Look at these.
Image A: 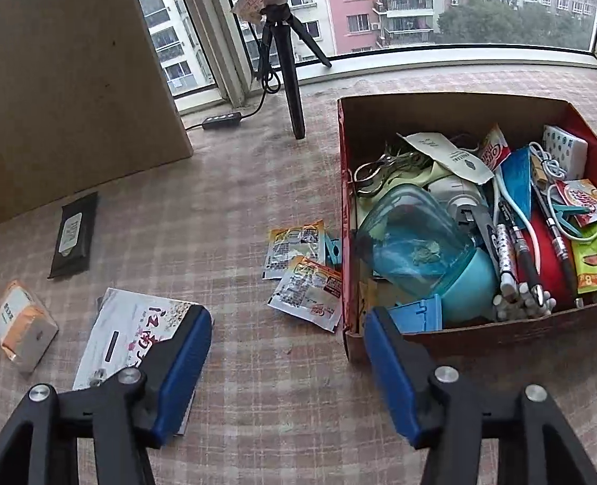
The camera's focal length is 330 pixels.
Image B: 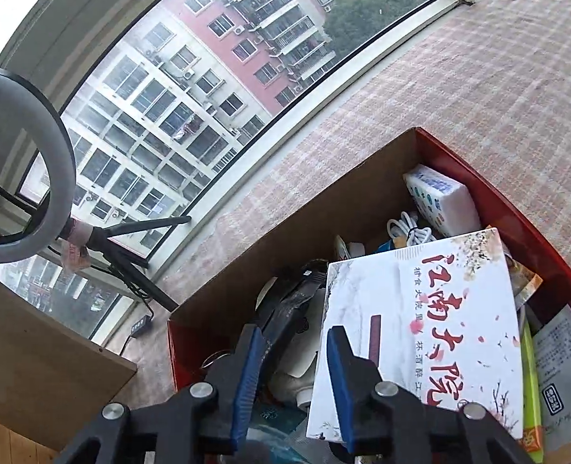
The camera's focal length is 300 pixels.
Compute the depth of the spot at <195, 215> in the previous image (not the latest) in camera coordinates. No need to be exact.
Estimated at 39 centimetres.

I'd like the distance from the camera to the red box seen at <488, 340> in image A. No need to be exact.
Maybe 20 centimetres.

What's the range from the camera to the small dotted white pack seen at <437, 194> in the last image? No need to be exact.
That's 19 centimetres.

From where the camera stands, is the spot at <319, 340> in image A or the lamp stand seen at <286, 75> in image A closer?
The spot at <319, 340> in image A is in front.

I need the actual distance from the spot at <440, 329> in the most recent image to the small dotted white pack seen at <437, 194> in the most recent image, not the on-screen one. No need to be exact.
About 10 centimetres apart.

